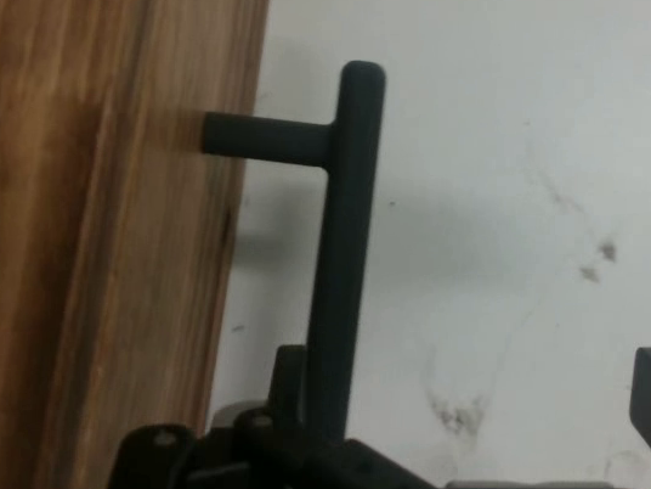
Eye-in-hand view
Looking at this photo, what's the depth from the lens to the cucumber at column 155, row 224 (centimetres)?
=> not in this picture
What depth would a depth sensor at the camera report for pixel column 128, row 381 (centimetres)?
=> approx. 18.5 centimeters
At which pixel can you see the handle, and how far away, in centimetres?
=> column 347, row 224, 21.7 centimeters
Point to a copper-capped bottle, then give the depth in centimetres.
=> not in this picture
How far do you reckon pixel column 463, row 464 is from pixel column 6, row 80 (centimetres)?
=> approx. 20.0 centimeters
